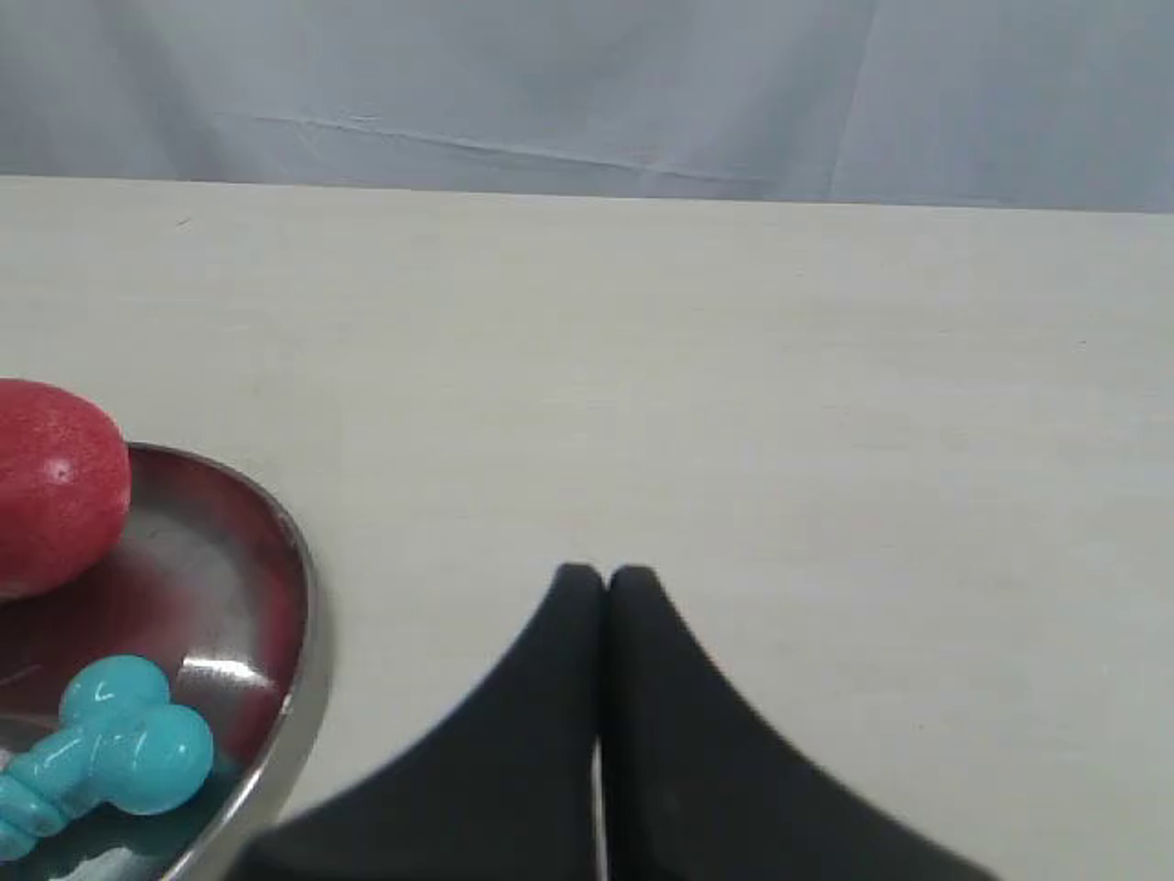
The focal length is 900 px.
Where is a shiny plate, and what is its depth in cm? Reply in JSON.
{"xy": [279, 569], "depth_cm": 35.3}
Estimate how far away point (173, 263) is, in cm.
59.3
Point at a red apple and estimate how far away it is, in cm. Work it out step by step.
Position in the image: (55, 487)
Opposite edges: (66, 391), (66, 580)
Size in pixels = 580 - 391 = 189 px
Real size ~ 7.1 cm
Distance = focal length * real size / size in pixels = 900 * 7.1 / 189 = 33.8 cm
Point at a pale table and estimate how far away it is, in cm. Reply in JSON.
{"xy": [787, 366], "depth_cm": 48.4}
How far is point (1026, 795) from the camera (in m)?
0.28
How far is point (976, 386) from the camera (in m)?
0.47
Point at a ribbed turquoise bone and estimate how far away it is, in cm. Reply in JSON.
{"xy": [110, 757], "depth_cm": 27.2}
